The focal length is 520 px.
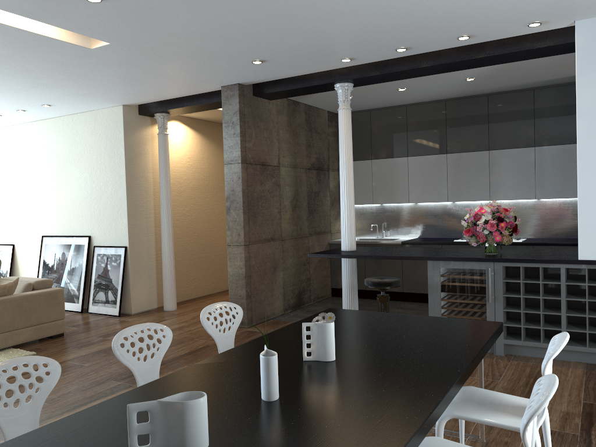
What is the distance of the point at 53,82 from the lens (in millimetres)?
5959

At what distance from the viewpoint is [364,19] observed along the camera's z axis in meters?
4.23

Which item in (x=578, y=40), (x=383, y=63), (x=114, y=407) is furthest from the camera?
(x=383, y=63)

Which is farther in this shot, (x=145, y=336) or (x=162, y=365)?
(x=162, y=365)

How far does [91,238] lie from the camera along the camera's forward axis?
7.79m

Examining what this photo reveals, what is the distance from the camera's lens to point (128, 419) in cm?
159

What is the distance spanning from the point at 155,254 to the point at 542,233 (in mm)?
5687

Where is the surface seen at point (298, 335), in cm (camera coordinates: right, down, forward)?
(1, 65, 302)

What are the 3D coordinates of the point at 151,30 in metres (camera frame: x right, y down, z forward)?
(-1.23, -1.62, 4.33)

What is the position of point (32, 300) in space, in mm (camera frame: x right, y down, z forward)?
(-3024, 880, 5887)

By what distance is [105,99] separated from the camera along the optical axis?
6910mm

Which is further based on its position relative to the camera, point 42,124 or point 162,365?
point 42,124

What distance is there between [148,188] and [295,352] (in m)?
5.62

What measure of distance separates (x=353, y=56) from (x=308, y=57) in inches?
18.3

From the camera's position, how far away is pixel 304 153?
7.61 metres

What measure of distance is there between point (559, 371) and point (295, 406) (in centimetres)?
338

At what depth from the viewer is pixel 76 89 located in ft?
20.8

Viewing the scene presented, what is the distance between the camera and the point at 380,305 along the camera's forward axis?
17.7 ft

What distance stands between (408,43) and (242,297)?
11.4 ft

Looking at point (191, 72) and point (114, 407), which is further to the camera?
point (191, 72)

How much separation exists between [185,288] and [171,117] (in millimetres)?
2743

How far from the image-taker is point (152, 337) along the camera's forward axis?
19.8ft

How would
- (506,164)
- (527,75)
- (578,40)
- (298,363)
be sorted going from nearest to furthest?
(298,363)
(578,40)
(527,75)
(506,164)
